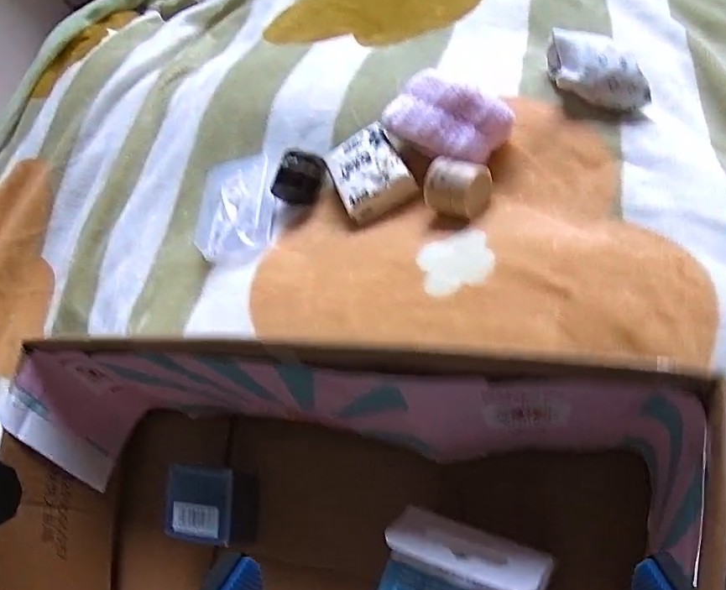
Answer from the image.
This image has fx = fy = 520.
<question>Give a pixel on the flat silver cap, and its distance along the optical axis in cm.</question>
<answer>not visible</answer>
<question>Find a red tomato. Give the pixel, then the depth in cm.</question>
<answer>no red tomato in view</answer>
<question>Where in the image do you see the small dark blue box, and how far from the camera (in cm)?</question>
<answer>200,505, 22.2 centimetres</answer>
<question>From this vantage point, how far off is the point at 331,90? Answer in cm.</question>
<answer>around 40.0 centimetres</answer>
